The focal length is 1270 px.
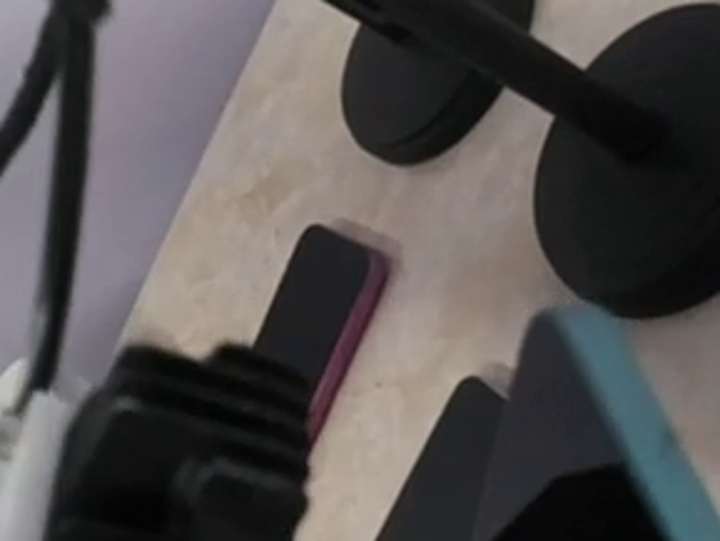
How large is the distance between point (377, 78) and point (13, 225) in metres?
0.280

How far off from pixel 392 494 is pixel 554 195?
133 mm

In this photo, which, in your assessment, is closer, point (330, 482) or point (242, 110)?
point (330, 482)

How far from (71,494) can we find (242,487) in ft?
0.065

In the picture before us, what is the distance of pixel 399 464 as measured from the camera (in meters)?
0.492

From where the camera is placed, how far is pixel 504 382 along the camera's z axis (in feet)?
1.510

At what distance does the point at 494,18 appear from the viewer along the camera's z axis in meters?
0.376

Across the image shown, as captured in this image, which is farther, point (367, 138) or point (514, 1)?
point (367, 138)

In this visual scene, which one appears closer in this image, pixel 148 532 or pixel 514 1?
pixel 148 532

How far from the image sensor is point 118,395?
137mm

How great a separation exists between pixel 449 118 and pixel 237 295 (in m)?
0.169

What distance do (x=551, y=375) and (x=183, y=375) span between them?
0.156 ft

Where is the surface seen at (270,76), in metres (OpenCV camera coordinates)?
(-0.050, -0.108, 0.704)

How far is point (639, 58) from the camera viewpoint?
0.440 m

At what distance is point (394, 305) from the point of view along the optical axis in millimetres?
534

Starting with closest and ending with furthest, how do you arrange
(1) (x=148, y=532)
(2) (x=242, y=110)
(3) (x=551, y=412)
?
(1) (x=148, y=532)
(3) (x=551, y=412)
(2) (x=242, y=110)

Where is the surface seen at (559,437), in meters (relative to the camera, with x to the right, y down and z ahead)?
(0.026, 0.021, 0.162)

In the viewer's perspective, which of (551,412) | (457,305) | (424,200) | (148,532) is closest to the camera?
(148,532)

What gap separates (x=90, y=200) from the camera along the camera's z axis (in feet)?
2.508

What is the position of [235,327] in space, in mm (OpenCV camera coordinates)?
(-62, 28, 634)

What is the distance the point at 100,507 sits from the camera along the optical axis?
13.8 centimetres

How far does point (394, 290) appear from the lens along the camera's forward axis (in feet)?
1.766

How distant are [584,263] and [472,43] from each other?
0.311ft
